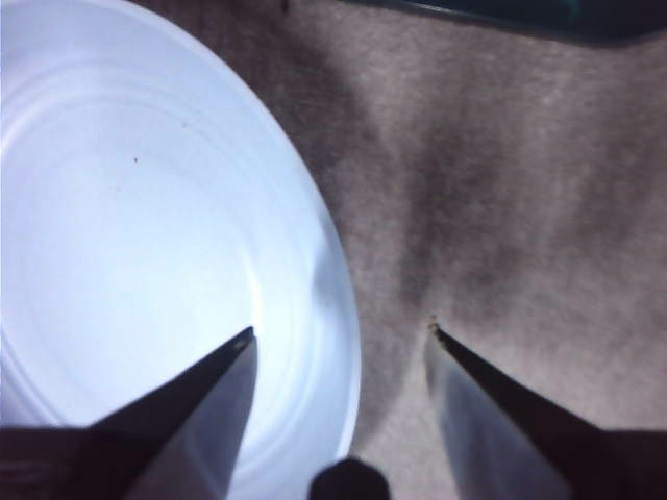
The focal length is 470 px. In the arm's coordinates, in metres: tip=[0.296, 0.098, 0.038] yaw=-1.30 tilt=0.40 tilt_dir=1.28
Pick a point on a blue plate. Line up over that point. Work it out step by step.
Blue plate: pixel (134, 207)
Spot straight below the gripper: (352, 353)
Gap right in the picture: about -0.084 m
Gap up in the picture: about 0.036 m
Picture right, in the arm's axes = (cos(yaw), sin(yaw)) = (cos(-1.30), sin(-1.30)) = (0.267, -0.964)
Picture up, in the arm's axes = (-sin(yaw), cos(yaw)) = (0.964, 0.267)
Move = gap right * picture right + gap up * picture up = -0.084 * (0.267, -0.964) + 0.036 * (0.964, 0.267) = (0.012, 0.091) m
Goal = tip + move = (0.296, 0.098) + (0.012, 0.091) = (0.308, 0.189) m
Length of the move = sqrt(0.012^2 + 0.091^2) = 0.092 m
Lined up to begin with (within 0.02 m)? 0.092 >= 0.02, so no
